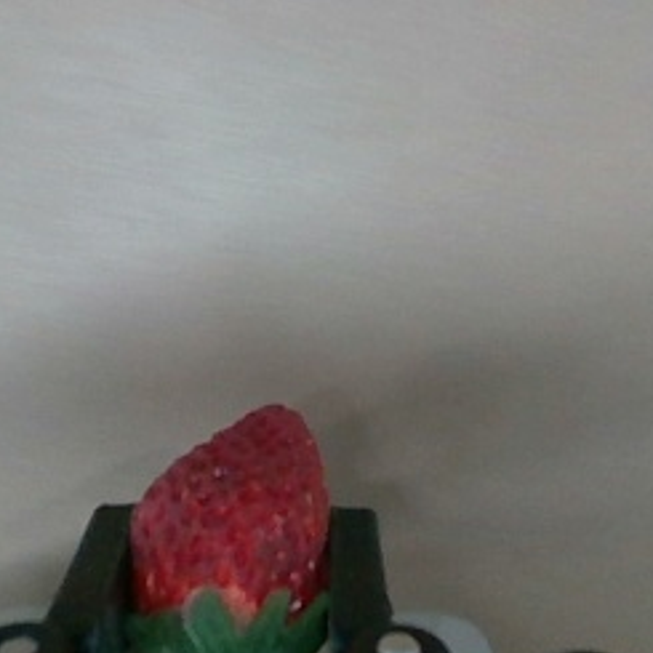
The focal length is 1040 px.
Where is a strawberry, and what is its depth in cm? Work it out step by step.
Pixel: (230, 526)
Edges: (131, 550), (323, 550)
Span in pixels = 323 − 131 = 192 px
Actual span ≈ 2.7 cm
Distance = focal length × actual span / span in pixels = 1040 × 2.7 / 192 = 14.6 cm
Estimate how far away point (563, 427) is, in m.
0.180
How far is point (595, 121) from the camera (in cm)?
18.4
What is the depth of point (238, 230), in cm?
18.0
